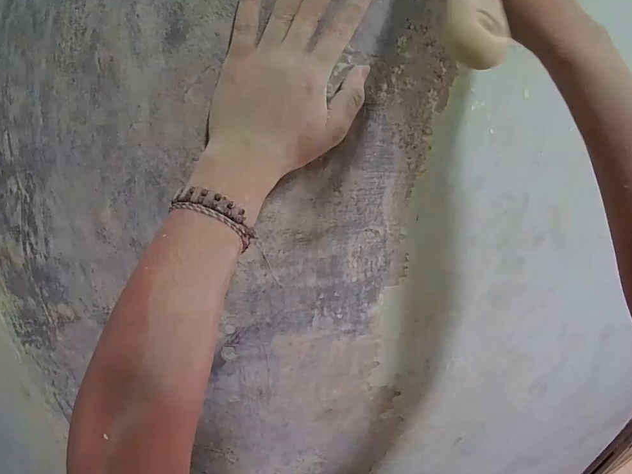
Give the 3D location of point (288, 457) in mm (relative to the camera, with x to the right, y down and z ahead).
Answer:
(-52, 323, 521)

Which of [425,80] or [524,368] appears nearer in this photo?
[425,80]

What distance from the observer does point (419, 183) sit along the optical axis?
0.35 meters

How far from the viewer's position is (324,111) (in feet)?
0.87

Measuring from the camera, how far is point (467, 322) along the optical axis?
46.3 cm

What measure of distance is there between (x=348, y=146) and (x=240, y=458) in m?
0.45

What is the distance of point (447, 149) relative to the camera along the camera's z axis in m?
0.34

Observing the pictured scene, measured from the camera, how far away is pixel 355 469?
0.59 m

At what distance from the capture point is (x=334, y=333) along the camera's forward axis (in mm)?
416

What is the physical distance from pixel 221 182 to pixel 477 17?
0.574ft

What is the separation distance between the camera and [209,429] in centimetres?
44.9

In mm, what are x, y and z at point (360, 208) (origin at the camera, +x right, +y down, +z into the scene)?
(39, -25, 350)

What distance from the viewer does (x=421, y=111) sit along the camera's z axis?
0.32 m

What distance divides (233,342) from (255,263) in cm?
9.5

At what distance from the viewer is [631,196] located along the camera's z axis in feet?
0.52

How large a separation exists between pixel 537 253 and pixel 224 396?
0.41m

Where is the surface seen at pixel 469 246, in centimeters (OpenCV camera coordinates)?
(16.4, 0.9, 40.2)

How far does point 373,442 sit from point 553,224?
419 mm

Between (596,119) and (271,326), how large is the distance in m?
0.34
